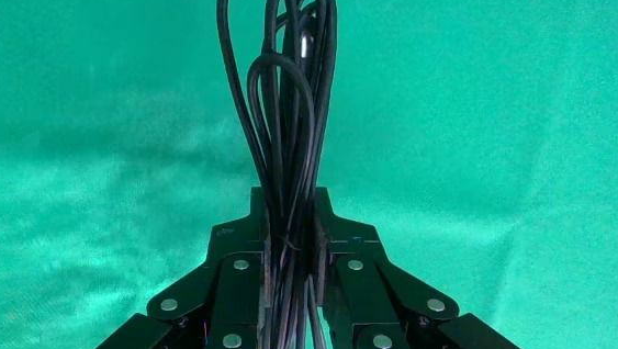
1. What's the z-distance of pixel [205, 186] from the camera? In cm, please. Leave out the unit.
20.5
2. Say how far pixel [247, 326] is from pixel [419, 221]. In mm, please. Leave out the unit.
171
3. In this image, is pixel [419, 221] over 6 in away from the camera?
yes
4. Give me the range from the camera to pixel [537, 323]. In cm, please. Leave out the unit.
28.8
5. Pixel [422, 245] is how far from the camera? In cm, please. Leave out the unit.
24.9
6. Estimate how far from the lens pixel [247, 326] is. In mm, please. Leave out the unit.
89
